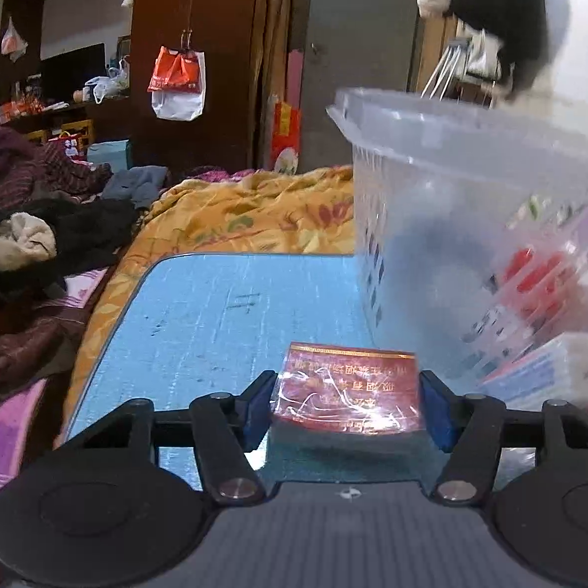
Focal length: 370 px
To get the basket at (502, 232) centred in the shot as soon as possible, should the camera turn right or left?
right

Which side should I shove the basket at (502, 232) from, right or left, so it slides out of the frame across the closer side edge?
left

